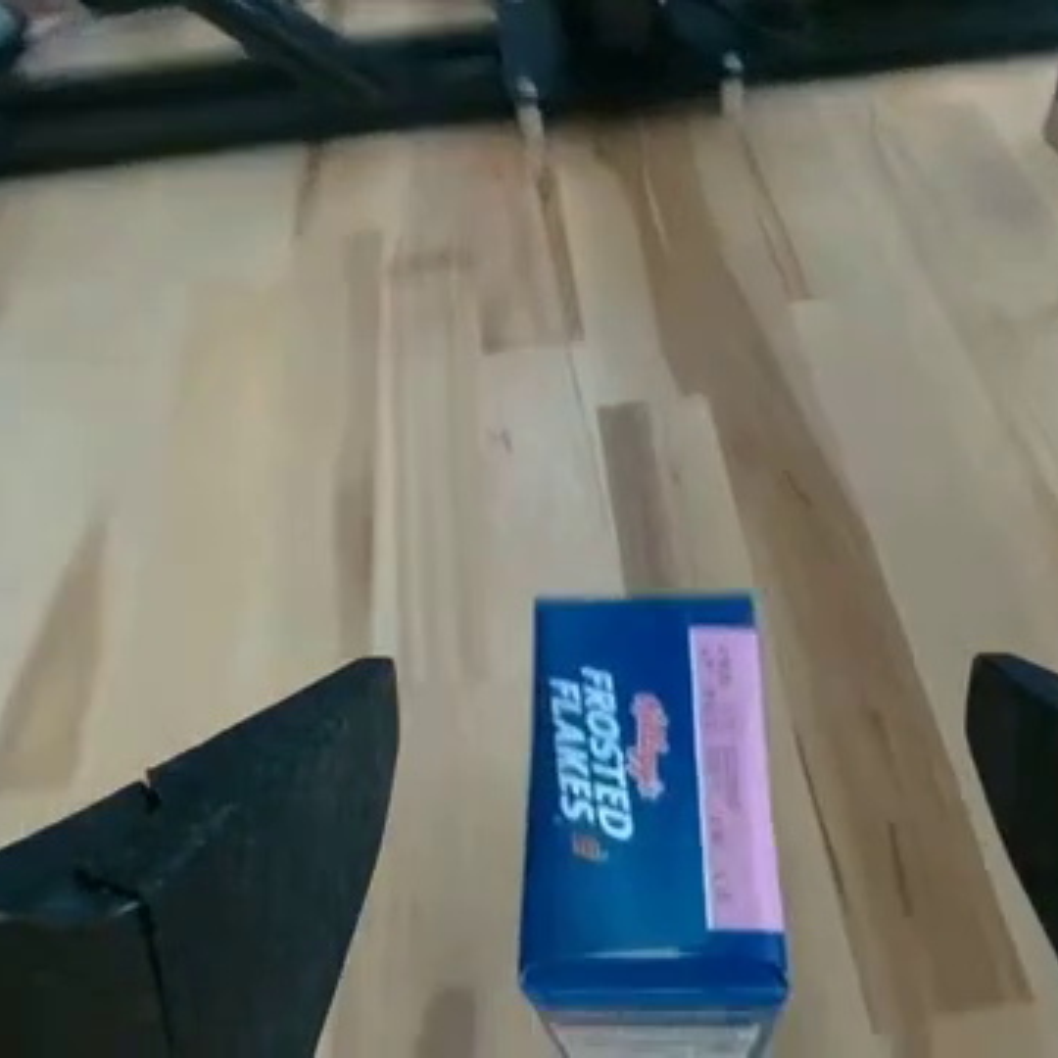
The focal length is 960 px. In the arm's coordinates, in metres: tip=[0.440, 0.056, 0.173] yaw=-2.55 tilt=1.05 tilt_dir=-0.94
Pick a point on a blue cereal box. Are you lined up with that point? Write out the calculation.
Blue cereal box: at (653, 936)
Going straight down, the gripper lands at: (696, 864)
Gap right in the image ≈ -0.007 m
Gap up in the image ≈ -0.011 m
Image right, in the arm's axes = (cos(yaw), sin(yaw)) = (cos(-2.55), sin(-2.55)) = (-0.830, -0.558)
Image up, in the arm's axes = (-sin(yaw), cos(yaw)) = (0.558, -0.830)
Move = gap right × image right + gap up × image up = -0.007 × (-0.830, -0.558) + (-0.011) × (0.558, -0.830) = (0.000, 0.013) m
Goal = tip + move = (0.440, 0.056) + (0.000, 0.013) = (0.440, 0.069) m
Distance to move = √(0.000² + 0.013²) = 0.013 m
Lined up (within 0.02 m)? 0.013 < 0.02, so yes
